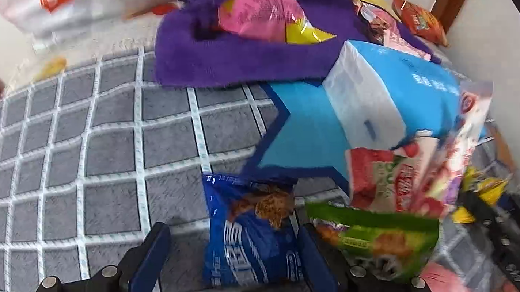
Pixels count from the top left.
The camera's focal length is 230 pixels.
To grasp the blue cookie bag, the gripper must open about 41 millimeters.
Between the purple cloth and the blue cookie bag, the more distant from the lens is the purple cloth.
